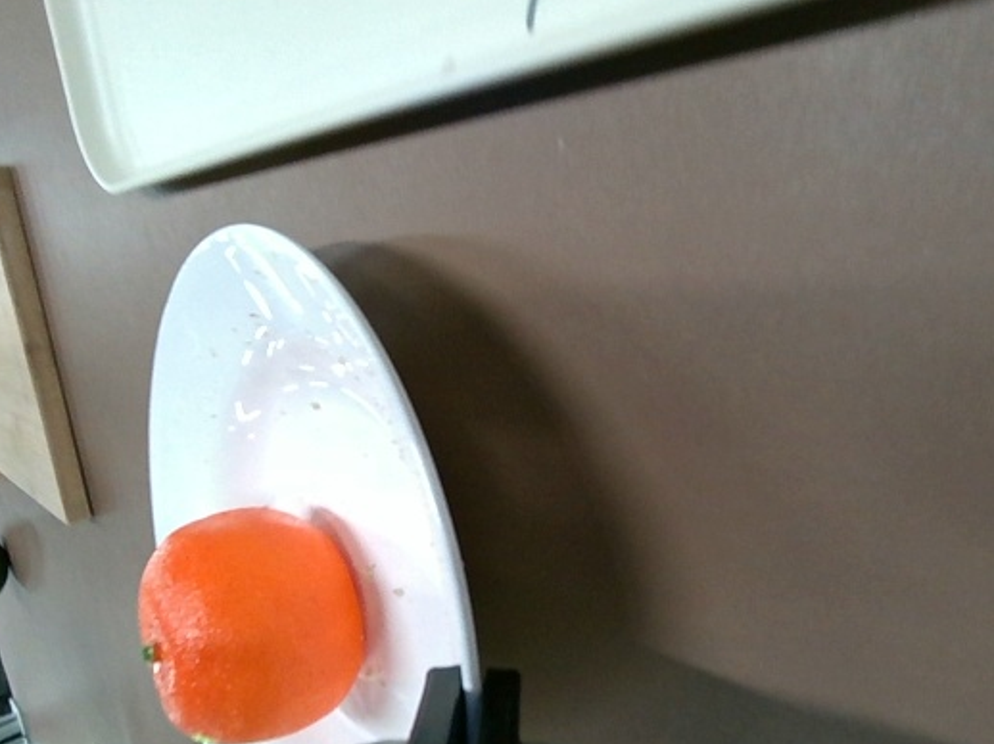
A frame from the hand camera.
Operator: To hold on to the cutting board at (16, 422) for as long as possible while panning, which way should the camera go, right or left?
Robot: left
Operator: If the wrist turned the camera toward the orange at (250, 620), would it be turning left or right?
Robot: left
